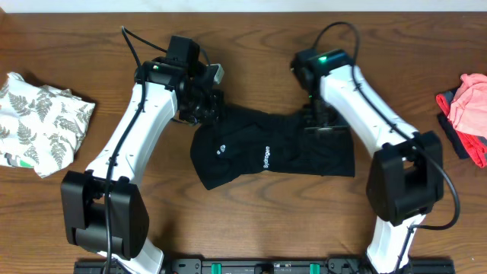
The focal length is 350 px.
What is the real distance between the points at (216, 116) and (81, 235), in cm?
34.0
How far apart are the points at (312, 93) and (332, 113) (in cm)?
8.8
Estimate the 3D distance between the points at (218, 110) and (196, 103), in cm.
5.1
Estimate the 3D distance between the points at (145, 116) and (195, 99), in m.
0.18
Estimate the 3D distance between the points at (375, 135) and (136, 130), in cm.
34.3
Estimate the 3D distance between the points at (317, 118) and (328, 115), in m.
0.03
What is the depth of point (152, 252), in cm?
64.6
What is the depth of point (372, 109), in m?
0.53
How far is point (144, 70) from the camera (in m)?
0.56
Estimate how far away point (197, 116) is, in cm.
71.6
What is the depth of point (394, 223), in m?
0.52
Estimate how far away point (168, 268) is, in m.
0.72
